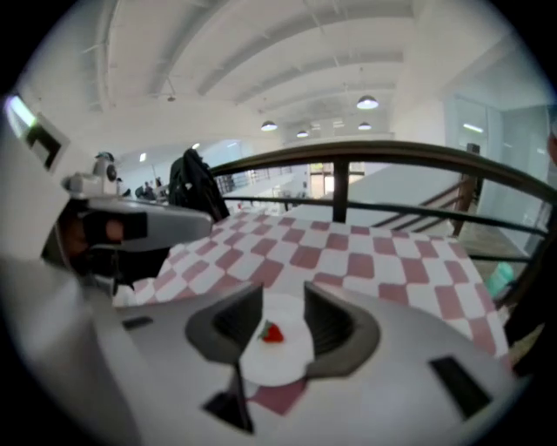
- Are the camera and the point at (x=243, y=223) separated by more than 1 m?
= No
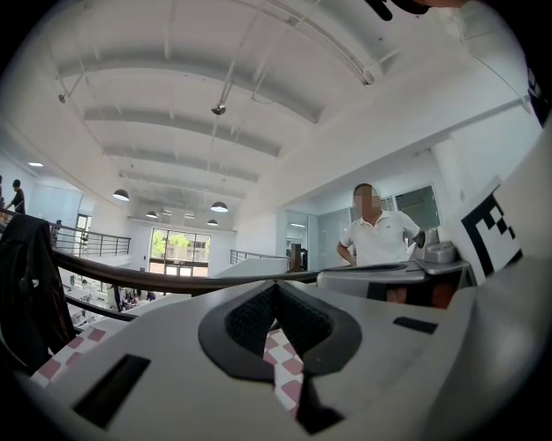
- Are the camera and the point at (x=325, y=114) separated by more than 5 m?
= No
